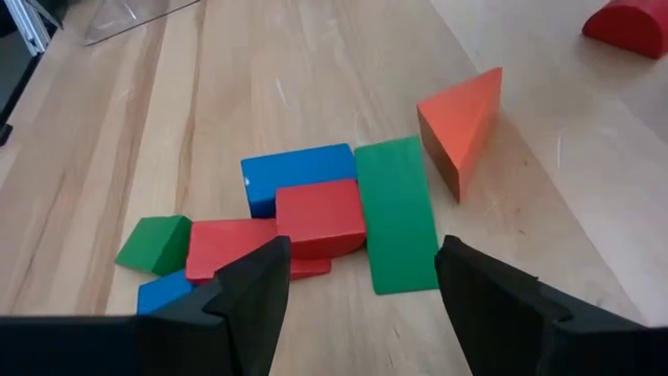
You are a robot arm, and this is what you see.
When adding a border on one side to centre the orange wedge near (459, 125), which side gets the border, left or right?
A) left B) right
B) right
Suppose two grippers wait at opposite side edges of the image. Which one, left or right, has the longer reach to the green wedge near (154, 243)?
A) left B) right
B) right
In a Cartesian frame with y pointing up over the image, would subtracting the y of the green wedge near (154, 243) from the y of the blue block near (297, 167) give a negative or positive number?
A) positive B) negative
A) positive
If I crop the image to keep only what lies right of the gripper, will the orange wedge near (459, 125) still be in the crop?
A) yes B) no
A) yes
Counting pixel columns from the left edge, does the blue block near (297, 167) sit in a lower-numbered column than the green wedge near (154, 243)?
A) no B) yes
A) no
